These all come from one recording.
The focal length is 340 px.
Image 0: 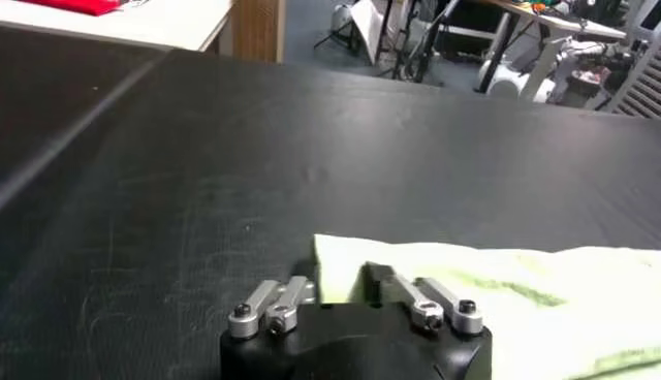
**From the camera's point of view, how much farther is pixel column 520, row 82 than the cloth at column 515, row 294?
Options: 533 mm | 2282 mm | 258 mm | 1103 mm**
2282 mm

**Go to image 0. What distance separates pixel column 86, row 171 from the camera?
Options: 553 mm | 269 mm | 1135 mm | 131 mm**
269 mm

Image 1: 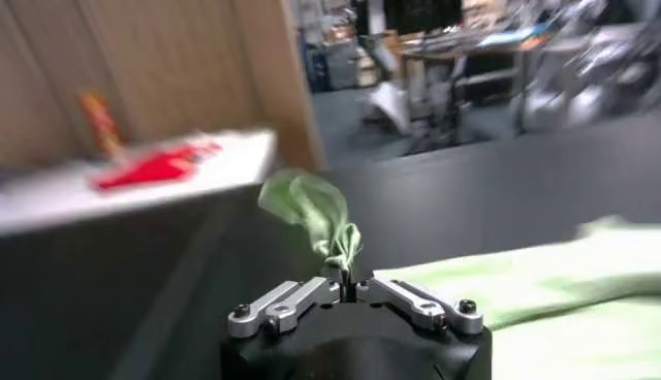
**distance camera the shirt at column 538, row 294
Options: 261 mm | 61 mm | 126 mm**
261 mm

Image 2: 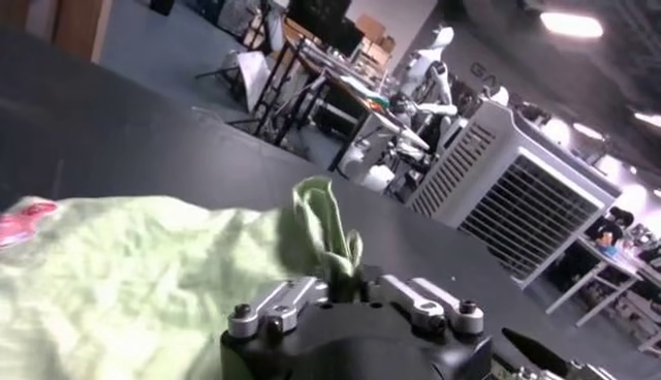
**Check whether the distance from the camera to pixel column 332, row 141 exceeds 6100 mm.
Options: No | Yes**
No

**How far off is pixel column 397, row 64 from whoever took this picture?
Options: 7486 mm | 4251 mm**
7486 mm

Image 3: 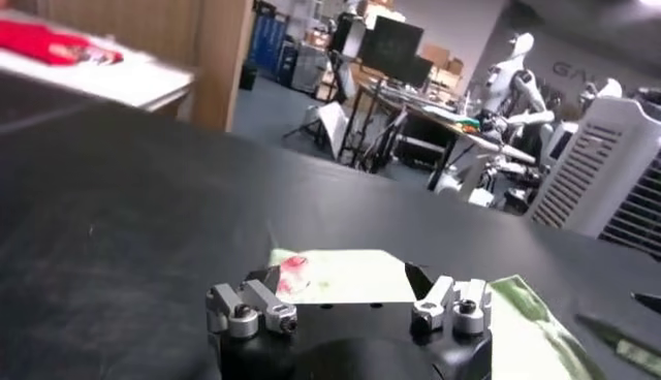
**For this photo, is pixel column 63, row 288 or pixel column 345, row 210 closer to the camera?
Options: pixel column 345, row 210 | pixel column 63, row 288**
pixel column 63, row 288

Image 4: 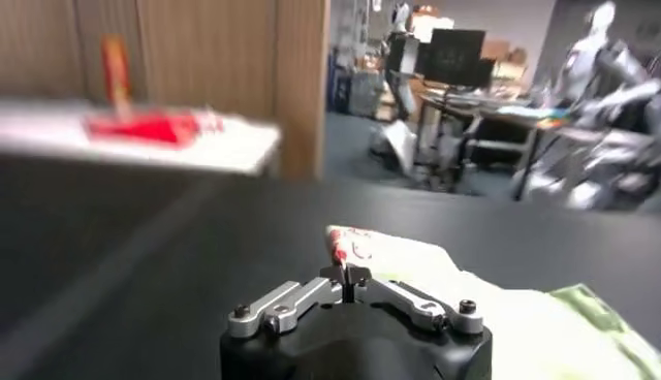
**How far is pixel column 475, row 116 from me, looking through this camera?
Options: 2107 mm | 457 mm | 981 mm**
2107 mm

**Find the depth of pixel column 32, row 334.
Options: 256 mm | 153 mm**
256 mm

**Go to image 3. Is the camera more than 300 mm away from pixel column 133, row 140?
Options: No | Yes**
Yes

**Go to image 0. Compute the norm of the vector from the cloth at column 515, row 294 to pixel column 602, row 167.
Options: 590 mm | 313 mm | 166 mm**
313 mm

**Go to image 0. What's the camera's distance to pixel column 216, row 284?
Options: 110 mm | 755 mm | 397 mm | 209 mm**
209 mm

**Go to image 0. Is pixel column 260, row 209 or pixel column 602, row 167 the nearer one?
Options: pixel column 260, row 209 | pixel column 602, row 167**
pixel column 260, row 209

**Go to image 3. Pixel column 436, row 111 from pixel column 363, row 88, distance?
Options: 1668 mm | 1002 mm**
1002 mm

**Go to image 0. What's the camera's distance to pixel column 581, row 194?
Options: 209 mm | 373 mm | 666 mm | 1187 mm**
373 mm

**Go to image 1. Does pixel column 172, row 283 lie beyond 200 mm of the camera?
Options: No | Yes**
Yes

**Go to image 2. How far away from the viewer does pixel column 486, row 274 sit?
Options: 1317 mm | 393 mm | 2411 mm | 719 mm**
719 mm

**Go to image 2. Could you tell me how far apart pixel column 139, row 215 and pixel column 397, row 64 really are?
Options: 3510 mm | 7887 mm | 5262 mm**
7887 mm

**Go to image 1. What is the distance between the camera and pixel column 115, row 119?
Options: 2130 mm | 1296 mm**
1296 mm

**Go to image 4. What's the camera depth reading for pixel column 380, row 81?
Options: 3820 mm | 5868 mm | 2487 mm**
5868 mm

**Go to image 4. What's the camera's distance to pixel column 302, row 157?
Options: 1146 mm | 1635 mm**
1146 mm

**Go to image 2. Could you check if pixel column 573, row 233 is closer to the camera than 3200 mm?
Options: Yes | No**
Yes

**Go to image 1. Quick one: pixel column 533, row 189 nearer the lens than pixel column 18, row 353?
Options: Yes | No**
No

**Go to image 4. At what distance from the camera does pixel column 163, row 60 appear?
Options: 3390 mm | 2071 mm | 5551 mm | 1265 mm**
1265 mm

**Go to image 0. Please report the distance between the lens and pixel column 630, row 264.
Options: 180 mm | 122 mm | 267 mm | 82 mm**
267 mm

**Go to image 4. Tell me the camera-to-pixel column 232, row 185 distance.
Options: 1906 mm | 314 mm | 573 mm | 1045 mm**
573 mm

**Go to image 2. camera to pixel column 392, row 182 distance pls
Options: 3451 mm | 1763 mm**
3451 mm

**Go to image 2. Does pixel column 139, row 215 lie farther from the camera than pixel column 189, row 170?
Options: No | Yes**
No

